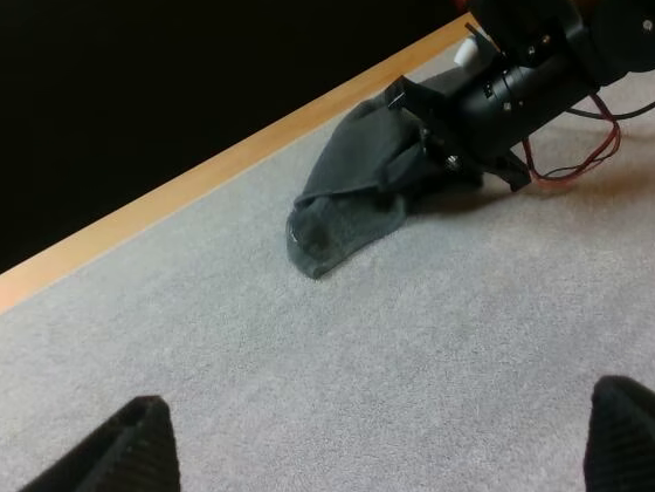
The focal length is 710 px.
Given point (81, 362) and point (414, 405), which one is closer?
point (414, 405)

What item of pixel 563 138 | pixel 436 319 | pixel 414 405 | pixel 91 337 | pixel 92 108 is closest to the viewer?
pixel 414 405

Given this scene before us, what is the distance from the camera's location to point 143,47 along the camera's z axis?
32.11 inches

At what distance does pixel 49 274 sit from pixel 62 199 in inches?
4.70

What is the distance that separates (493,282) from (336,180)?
0.171m

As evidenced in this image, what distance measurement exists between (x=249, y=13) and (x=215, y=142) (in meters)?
0.173

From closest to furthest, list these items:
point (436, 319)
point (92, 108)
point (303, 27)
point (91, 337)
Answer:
point (436, 319)
point (91, 337)
point (92, 108)
point (303, 27)

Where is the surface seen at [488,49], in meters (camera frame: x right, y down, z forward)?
(0.115, -0.140, 0.511)

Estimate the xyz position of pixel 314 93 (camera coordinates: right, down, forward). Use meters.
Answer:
(-0.016, -0.183, 0.862)

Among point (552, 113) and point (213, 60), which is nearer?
point (552, 113)

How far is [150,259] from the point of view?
65.9 centimetres

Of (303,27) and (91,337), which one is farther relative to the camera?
(303,27)

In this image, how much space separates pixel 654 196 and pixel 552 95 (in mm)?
149

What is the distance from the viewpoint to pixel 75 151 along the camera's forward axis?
769 mm

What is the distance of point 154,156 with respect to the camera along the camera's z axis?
789 millimetres

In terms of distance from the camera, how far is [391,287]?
0.568 m

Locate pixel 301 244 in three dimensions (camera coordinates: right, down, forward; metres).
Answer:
(-0.022, -0.001, 0.608)

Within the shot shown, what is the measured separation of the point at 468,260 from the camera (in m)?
0.572

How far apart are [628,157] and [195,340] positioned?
40.2cm

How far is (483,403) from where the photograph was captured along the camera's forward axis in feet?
1.548

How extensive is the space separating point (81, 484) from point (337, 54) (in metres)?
0.873

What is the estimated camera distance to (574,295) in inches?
20.53

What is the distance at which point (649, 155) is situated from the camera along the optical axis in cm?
61.9
